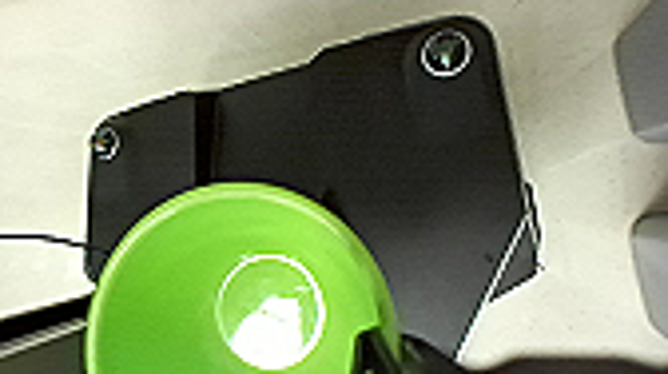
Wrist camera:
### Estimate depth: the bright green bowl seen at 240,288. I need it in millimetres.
about 180 mm

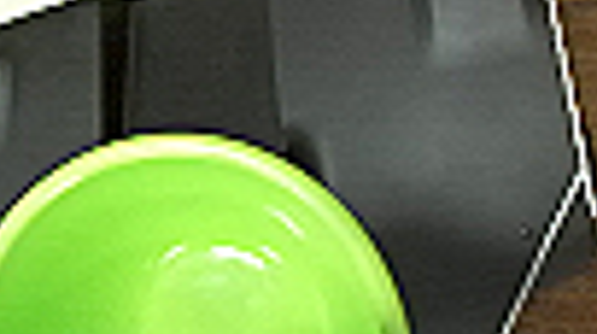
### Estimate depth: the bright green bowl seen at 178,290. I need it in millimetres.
about 181 mm

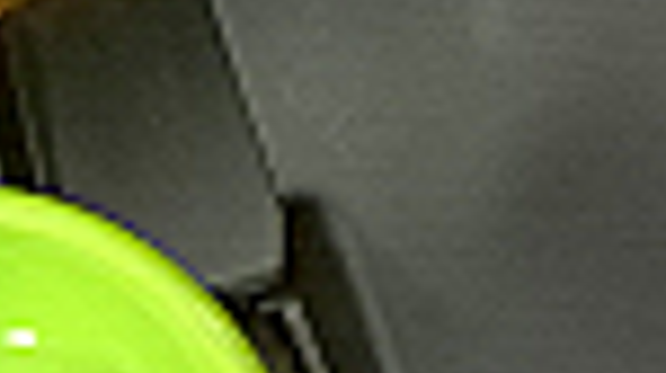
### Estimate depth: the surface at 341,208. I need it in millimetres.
about 452 mm

